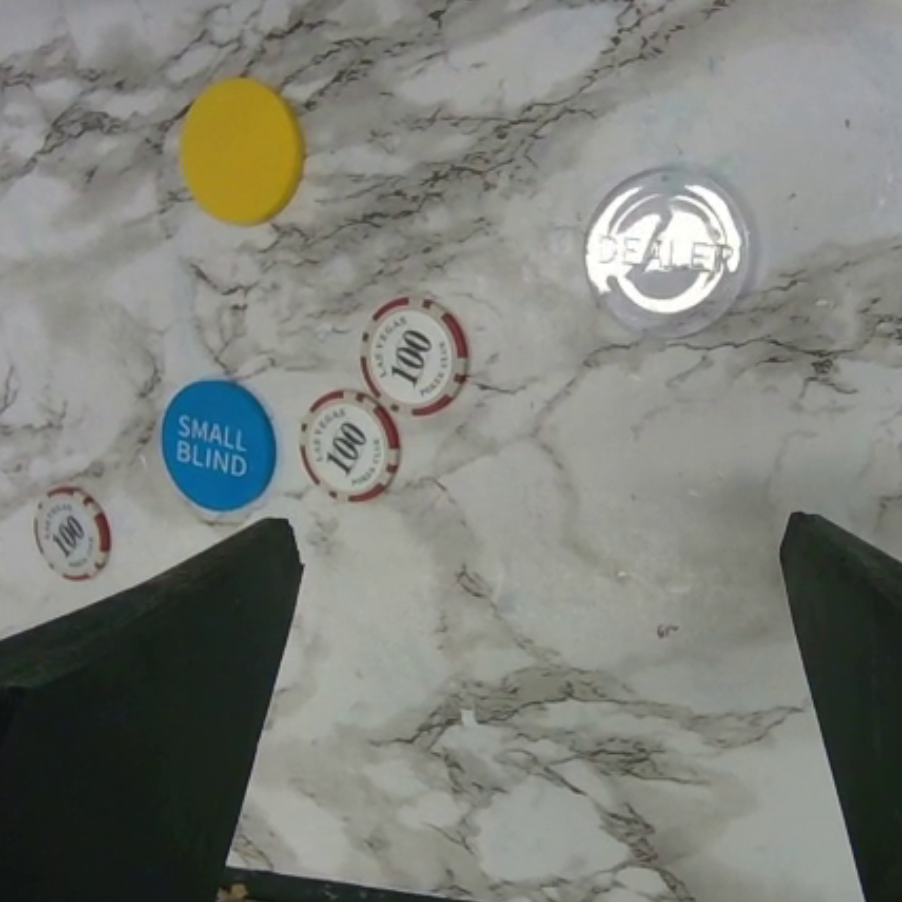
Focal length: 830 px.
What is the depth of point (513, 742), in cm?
29.2
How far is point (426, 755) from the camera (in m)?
0.305
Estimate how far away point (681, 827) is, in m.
0.275
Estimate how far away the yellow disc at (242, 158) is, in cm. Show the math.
True span ≈ 5.0 cm
Edge pixels: (242, 79), (242, 224)
Span in the image = 224 − 79 = 145 px
Depth = focal length × true span / span in the image = 830 × 5.0 / 145 = 28.6 cm
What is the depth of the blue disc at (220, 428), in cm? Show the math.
True span ≈ 5.0 cm
Edge pixels: (220, 380), (220, 511)
Span in the image = 511 − 380 = 131 px
Depth = focal length × true span / span in the image = 830 × 5.0 / 131 = 31.7 cm
